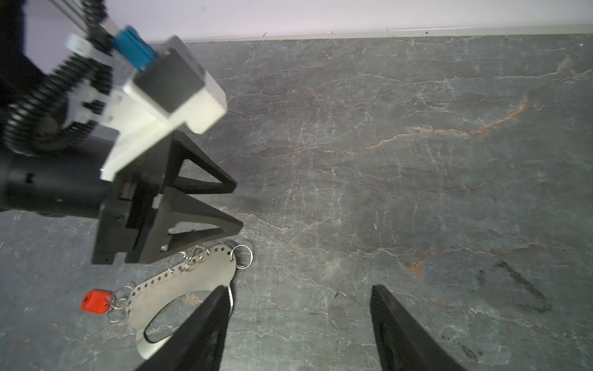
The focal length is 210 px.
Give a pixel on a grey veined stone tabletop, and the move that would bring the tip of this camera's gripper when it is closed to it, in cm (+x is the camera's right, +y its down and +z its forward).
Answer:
(401, 167), offset (11.7, -6.2, 14.3)

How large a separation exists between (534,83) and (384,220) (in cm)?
23.0

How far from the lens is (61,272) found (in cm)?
30.1

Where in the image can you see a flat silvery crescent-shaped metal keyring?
[192, 282]

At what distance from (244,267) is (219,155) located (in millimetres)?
159

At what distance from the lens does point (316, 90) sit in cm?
31.6

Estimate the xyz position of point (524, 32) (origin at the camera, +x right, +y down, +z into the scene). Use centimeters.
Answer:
(28.9, -17.6, 26.7)

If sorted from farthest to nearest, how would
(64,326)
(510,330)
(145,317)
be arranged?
(64,326)
(145,317)
(510,330)

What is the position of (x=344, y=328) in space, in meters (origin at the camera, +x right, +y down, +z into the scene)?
(0.042, 0.130, 0.192)

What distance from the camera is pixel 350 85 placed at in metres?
0.30

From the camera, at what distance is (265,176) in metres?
0.28

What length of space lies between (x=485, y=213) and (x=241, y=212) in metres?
0.26

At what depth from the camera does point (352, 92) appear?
0.30m

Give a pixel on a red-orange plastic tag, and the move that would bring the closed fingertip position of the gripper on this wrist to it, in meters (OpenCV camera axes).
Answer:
[94,300], offset (-0.263, 0.097, 0.173)

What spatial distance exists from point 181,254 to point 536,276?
359 mm

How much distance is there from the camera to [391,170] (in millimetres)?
239

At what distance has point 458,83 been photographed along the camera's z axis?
26.1 cm

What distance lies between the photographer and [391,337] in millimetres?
68

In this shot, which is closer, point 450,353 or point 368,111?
point 450,353

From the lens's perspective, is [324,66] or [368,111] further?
[324,66]
